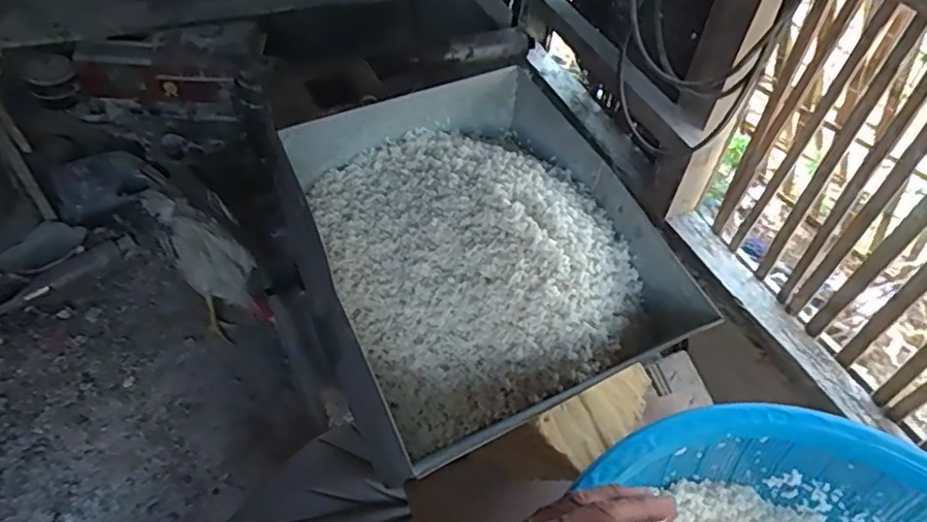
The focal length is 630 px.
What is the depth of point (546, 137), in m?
0.416
